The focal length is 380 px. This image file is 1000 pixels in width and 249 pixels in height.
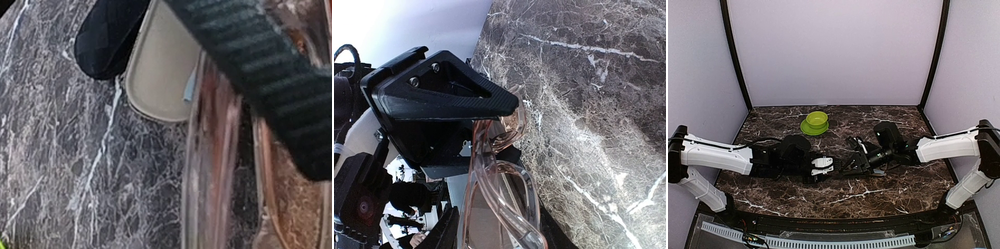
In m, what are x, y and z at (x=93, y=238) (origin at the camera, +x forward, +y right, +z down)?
(0.309, -0.062, 0.094)

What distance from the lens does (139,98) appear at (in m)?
0.257

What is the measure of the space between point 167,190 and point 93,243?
0.088 meters

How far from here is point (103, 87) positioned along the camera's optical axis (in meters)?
0.348

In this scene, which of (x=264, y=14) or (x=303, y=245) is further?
(x=303, y=245)

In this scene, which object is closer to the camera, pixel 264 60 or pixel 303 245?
pixel 264 60

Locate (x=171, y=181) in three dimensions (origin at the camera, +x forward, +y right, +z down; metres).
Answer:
(0.274, 0.004, 0.041)

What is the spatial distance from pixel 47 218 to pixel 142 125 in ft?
0.460

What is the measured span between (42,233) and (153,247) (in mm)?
140

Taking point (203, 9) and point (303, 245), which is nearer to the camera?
point (203, 9)

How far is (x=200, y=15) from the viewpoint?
4.8 cm

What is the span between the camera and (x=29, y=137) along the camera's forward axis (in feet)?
1.332

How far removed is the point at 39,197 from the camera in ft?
1.209

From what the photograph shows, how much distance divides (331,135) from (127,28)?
10.75 inches

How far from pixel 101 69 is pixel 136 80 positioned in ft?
0.234

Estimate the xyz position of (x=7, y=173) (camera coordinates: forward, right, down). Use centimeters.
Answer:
(41.9, -18.4, 5.8)

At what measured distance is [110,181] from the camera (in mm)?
312

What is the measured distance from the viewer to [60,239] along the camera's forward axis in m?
0.334

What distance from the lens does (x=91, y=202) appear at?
32.1 cm

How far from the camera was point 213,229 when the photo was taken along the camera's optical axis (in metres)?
0.079
